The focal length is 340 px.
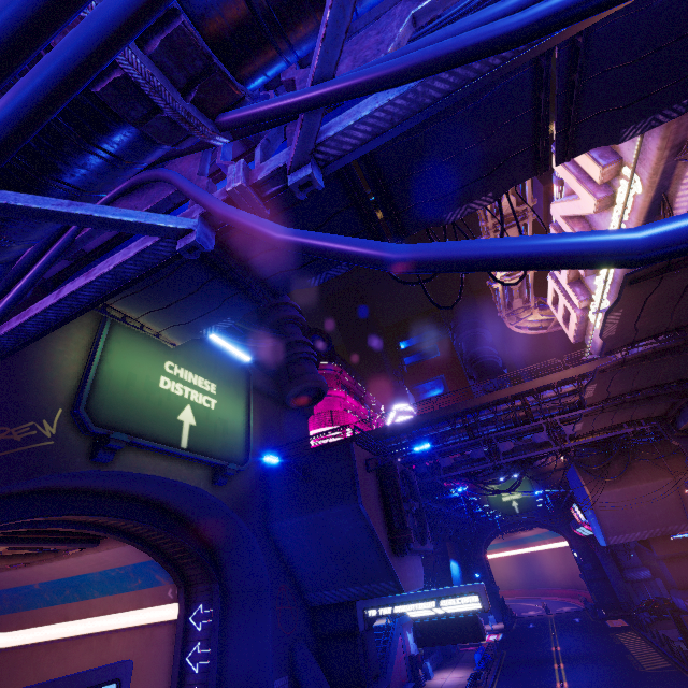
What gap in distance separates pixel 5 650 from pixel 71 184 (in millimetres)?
28390

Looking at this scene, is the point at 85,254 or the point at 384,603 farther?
the point at 384,603

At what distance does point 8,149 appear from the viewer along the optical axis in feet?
4.50

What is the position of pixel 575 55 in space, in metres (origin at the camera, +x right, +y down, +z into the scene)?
(4.44, -5.54, 6.60)

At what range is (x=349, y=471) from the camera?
15.7 meters

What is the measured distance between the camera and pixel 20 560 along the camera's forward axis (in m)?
15.6

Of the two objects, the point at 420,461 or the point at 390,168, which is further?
the point at 420,461

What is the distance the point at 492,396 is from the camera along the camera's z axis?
93.8 ft

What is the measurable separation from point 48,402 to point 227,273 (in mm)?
6382

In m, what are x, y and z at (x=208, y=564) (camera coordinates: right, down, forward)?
(-6.24, 10.13, 15.77)

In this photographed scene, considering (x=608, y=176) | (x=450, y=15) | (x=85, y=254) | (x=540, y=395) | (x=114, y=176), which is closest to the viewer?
(x=114, y=176)

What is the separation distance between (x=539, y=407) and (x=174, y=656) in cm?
2850

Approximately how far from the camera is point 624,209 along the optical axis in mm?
11383

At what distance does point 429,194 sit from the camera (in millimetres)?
8664

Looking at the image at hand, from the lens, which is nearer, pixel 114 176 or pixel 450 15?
pixel 114 176

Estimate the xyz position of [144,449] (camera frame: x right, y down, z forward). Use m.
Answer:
(-7.02, 3.73, 12.11)

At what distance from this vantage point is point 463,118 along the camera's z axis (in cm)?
731

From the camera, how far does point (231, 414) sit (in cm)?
1595

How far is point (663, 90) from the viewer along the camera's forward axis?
739cm

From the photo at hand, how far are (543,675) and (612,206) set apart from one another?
34593 millimetres

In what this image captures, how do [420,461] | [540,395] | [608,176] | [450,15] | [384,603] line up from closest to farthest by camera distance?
[450,15], [608,176], [384,603], [540,395], [420,461]

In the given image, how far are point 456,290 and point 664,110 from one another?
74802mm

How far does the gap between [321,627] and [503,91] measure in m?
21.4
